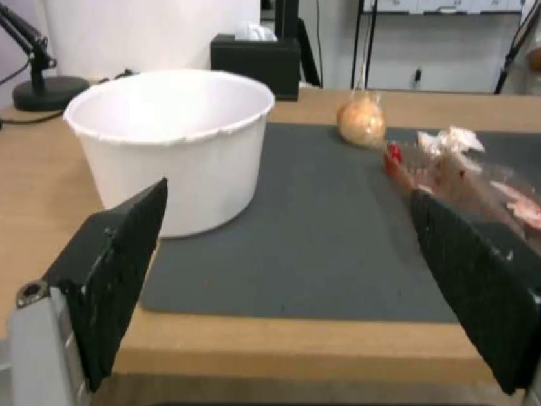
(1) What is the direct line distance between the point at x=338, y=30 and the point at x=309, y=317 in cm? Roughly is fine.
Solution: 294
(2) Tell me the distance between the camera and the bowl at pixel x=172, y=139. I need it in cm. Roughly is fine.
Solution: 27
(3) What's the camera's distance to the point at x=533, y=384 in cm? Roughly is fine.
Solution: 8
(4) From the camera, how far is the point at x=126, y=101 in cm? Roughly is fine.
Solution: 41
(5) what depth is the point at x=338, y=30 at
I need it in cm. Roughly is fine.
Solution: 286
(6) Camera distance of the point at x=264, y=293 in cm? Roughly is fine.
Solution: 28
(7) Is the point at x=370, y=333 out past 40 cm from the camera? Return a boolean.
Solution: False
